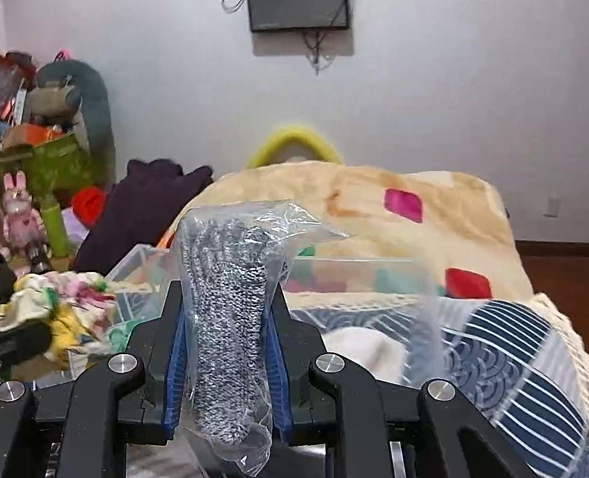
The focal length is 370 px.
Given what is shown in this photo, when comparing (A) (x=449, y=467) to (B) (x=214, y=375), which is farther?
(B) (x=214, y=375)

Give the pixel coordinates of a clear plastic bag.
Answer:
[231, 286]

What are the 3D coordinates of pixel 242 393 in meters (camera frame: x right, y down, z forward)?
(-0.013, 0.044, 0.097)

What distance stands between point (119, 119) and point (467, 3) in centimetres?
168.7

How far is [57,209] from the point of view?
0.887m

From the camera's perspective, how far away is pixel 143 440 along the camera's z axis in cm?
6.2

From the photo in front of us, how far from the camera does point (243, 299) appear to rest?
10.5cm

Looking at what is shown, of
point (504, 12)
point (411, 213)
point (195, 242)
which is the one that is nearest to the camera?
point (195, 242)

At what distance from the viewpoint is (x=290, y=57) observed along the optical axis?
4.472ft

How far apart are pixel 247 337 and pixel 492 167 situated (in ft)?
5.440

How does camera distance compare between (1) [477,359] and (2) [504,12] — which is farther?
(2) [504,12]

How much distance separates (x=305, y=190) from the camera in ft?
2.495

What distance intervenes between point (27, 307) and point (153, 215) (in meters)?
0.619

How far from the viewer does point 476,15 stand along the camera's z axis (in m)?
1.155

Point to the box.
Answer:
(356, 274)

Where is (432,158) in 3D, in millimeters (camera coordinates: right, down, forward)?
(601, -326, 1480)

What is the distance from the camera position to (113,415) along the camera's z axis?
5.8 centimetres

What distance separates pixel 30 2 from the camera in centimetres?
128.4

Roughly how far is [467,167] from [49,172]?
1797 mm
